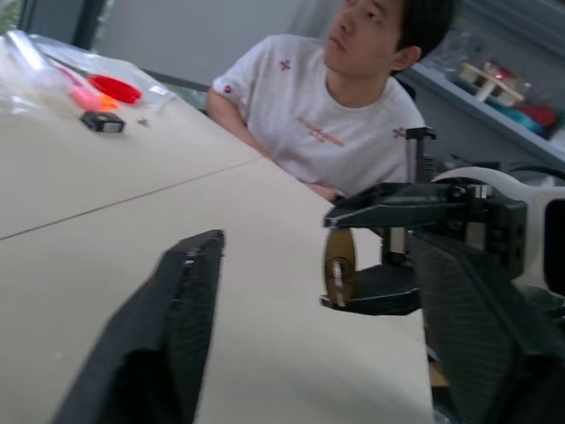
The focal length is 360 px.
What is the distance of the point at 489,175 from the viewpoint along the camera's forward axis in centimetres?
16.9

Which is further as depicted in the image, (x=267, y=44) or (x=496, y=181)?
(x=267, y=44)

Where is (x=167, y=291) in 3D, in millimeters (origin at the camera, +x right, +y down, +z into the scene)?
(-22, 15, 68)

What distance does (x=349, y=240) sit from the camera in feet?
0.451

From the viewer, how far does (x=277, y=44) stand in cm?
80.0

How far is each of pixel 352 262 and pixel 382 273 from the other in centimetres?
2.9

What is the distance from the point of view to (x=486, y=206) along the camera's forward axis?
155 millimetres

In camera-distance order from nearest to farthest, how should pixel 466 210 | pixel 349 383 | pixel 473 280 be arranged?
1. pixel 473 280
2. pixel 466 210
3. pixel 349 383

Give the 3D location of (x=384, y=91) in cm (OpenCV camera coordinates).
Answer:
(22.4, -26.3, 78.8)

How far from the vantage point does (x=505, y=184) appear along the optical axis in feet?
0.534

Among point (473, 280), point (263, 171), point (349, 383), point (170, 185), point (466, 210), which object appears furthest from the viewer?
point (263, 171)

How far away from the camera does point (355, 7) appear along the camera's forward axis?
2.267ft

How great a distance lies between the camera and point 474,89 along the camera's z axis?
137.1cm

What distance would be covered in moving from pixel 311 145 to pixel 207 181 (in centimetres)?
40.0

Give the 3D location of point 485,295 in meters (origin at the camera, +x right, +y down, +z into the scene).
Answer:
(0.038, 0.016, 0.067)

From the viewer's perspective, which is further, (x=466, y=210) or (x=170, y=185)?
(x=170, y=185)

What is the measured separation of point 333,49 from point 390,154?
0.830ft

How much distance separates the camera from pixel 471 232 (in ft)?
0.521

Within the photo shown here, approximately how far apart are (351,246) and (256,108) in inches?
28.72

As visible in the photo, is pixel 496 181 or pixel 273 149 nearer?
pixel 496 181

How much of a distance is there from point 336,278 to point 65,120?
15.31 inches

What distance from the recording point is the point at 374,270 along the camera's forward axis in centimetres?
16.4

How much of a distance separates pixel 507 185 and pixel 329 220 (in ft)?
0.295
